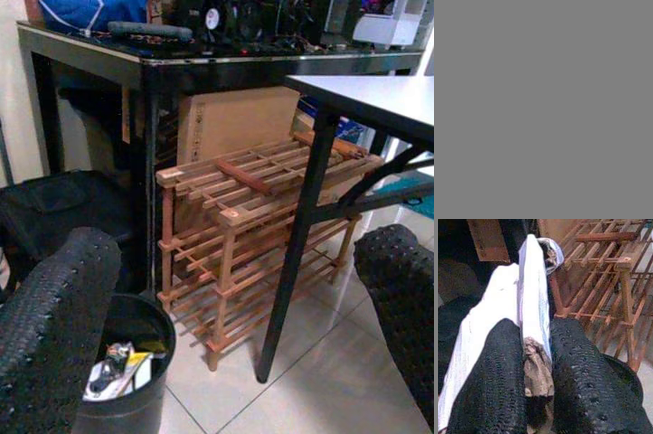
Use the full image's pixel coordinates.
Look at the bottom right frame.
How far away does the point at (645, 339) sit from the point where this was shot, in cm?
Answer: It's about 111.5 centimetres away.
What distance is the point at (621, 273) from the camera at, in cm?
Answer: Around 76.2 centimetres.
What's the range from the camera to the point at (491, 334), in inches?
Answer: Looks like 3.3 inches.
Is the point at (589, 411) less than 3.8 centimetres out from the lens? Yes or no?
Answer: no
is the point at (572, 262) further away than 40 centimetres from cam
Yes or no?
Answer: yes
